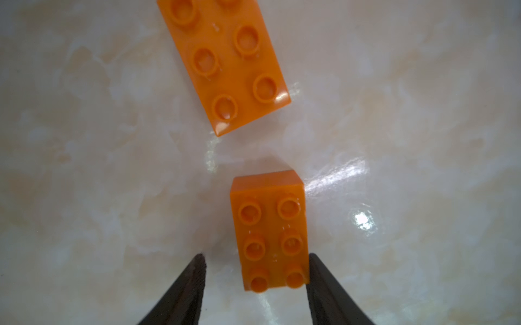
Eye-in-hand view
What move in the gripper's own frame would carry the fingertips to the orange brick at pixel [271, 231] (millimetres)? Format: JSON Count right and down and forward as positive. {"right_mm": 6, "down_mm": -28, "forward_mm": -7}
